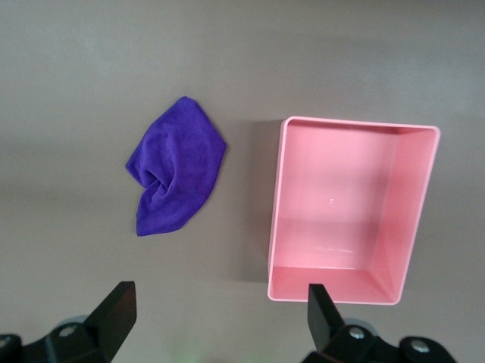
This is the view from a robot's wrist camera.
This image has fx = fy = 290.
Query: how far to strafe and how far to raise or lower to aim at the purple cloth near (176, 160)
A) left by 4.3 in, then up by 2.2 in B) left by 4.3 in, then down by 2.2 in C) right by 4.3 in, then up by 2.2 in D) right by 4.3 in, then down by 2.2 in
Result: A
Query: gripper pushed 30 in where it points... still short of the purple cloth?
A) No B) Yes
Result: A
